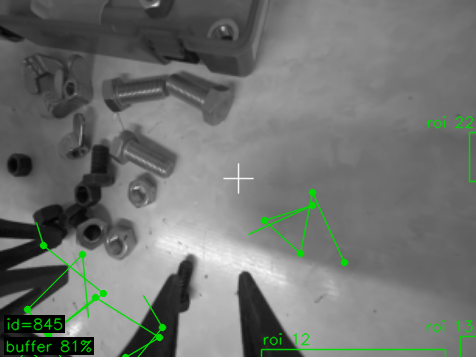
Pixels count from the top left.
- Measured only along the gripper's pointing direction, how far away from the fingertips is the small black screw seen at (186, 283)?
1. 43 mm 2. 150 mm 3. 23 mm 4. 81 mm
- 1.
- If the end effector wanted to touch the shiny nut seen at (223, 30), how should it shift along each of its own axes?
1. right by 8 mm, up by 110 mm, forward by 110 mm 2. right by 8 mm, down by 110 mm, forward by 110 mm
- 1.
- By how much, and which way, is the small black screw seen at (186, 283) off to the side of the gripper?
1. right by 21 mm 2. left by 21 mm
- 2.
